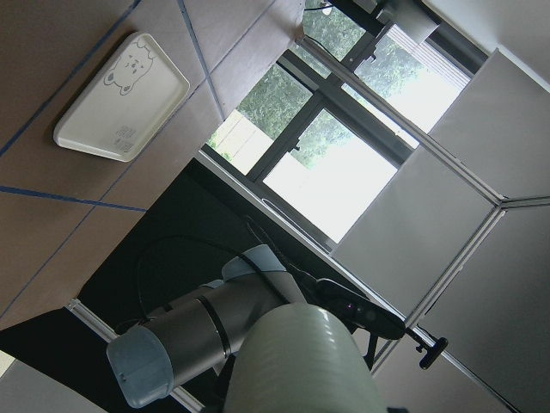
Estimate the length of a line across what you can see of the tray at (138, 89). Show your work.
True size: about 22.3 cm
Edge pixels: (86, 152), (166, 55)
Size in the image = sqrt((166 - 86)^2 + (152 - 55)^2) = 126 px
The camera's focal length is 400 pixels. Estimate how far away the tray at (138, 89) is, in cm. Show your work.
Distance from the camera = focal length * true size / size in the image = 400 * 22.3 / 126 = 70.8 cm
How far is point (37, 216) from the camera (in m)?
0.737
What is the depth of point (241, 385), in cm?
12.8
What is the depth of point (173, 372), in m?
0.409
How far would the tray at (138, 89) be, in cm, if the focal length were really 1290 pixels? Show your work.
Distance from the camera = focal length * true size / size in the image = 1290 * 22.3 / 126 = 228.3 cm
